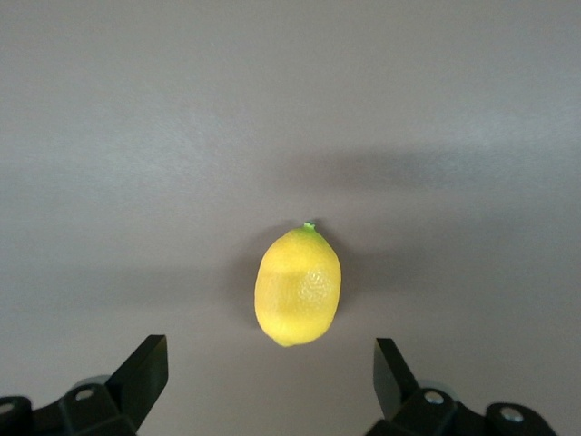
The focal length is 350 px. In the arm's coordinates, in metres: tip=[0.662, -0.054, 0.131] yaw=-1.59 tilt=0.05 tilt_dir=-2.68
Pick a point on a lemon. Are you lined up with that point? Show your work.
Lemon: at (297, 290)
Spot straight below the gripper: (276, 297)
Error right in the picture: about 0.014 m
Error up in the picture: about 0.005 m
Picture right, in the arm's axes = (cos(yaw), sin(yaw)) = (cos(-1.59), sin(-1.59)) = (-0.019, -1.000)
Picture up, in the arm's axes = (-sin(yaw), cos(yaw)) = (1.000, -0.019)
Move = error right * picture right + error up * picture up = 0.014 * (-0.019, -1.000) + 0.005 * (1.000, -0.019) = (0.005, -0.014) m
Goal = tip + move = (0.662, -0.054) + (0.005, -0.014) = (0.667, -0.068) m
Distance to move = sqrt(0.005^2 + (-0.014)^2) = 0.015 m
Lined up (within 0.02 m)? 0.015 < 0.02, so yes
